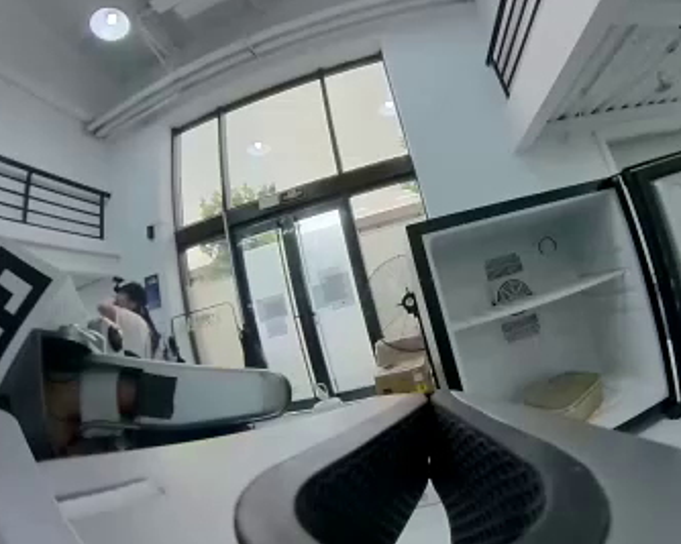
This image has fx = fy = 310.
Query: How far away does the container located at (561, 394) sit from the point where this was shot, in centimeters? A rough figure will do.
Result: 46 cm
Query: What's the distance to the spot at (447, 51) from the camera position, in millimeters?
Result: 3164 mm
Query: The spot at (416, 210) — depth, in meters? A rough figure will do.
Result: 3.54 m
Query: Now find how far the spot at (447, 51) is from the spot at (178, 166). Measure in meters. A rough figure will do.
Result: 4.23 m
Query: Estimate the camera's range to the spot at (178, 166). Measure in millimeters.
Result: 4611 mm
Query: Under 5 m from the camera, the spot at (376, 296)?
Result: yes
